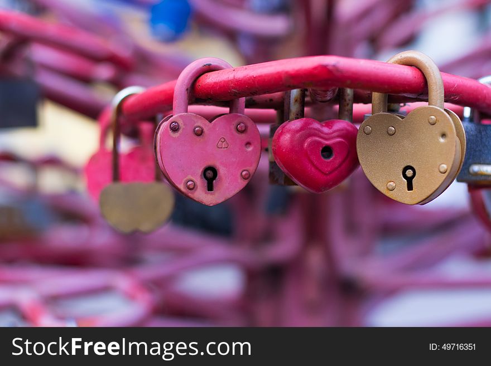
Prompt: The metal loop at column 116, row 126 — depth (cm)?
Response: The metal loop at column 116, row 126 sits about 56.4 cm away.

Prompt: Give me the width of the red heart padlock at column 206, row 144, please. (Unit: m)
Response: I'd estimate 0.059 m.

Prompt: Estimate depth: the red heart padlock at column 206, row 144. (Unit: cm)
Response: 45.1 cm, roughly.

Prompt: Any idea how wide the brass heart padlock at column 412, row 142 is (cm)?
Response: 5.8 cm wide.

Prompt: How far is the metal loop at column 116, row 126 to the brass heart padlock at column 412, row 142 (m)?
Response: Close to 0.223 m.

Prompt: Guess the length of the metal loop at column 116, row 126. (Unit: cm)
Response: It's about 6.6 cm long.

